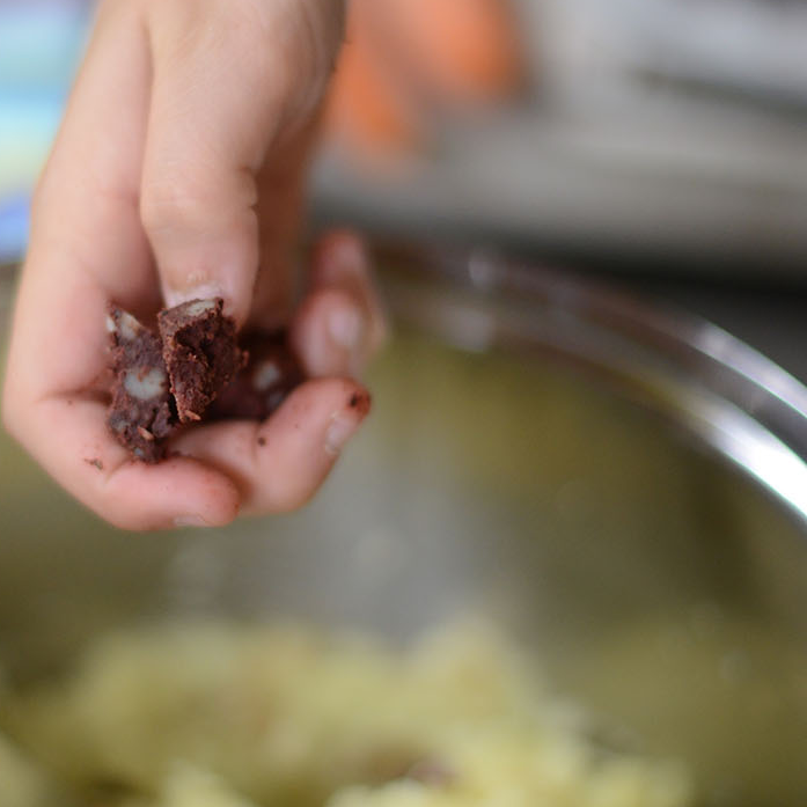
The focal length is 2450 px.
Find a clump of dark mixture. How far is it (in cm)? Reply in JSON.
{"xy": [191, 373], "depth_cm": 46.3}
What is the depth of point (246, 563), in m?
0.658
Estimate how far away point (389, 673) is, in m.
0.645
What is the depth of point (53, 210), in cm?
49.4
